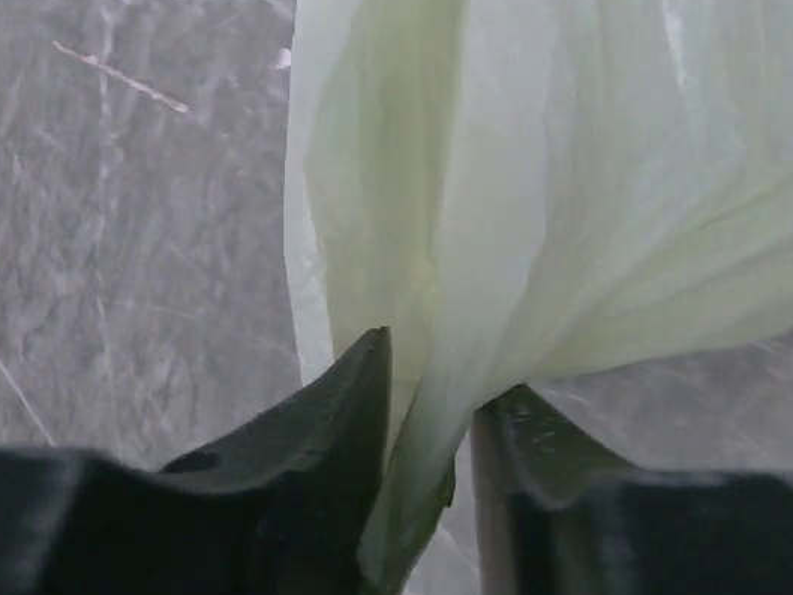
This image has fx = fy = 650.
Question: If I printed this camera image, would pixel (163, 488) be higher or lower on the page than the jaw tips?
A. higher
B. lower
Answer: B

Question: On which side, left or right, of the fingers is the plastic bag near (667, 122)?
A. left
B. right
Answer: B

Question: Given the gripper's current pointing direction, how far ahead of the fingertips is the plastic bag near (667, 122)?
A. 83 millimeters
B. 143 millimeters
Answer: A

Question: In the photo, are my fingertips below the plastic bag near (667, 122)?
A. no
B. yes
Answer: B

